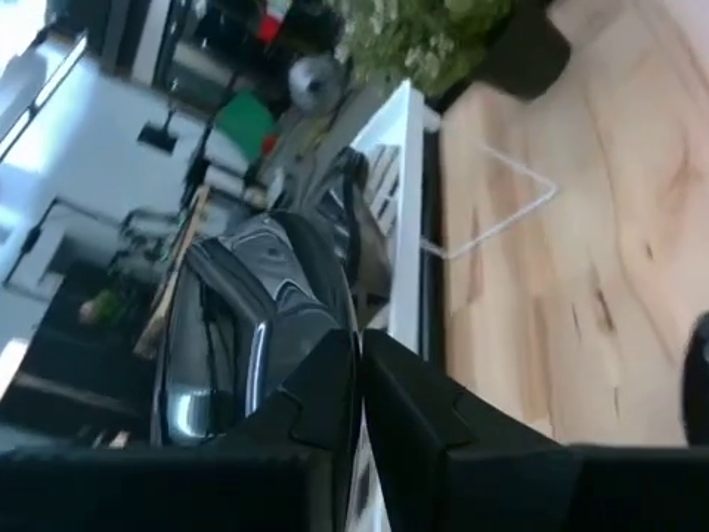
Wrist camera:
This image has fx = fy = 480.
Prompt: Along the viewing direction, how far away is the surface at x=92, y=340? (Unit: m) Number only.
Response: 3.30

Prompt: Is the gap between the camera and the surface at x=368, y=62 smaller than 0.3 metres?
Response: No

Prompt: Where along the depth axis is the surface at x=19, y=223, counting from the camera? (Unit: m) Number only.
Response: 3.30

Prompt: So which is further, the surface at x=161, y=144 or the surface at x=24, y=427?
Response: surface at x=161, y=144

